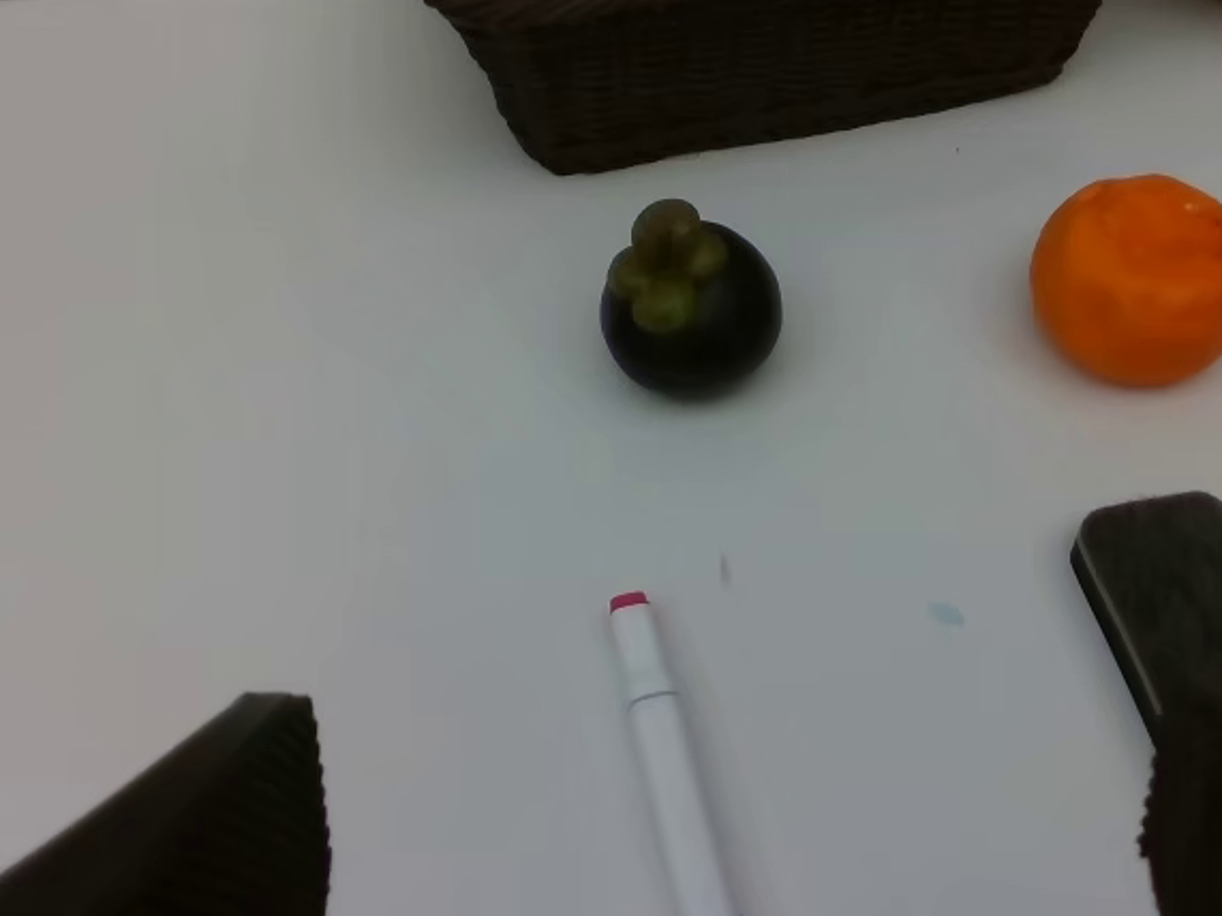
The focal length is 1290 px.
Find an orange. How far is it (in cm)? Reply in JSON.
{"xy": [1143, 266], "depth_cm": 40.3}
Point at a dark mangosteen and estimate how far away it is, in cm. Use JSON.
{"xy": [692, 294], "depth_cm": 40.4}
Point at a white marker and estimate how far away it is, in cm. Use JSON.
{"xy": [653, 700], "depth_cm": 36.9}
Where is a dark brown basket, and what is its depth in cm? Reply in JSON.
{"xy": [638, 26], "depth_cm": 44.7}
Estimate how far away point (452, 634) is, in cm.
38.4
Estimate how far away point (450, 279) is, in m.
0.477
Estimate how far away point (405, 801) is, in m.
0.352
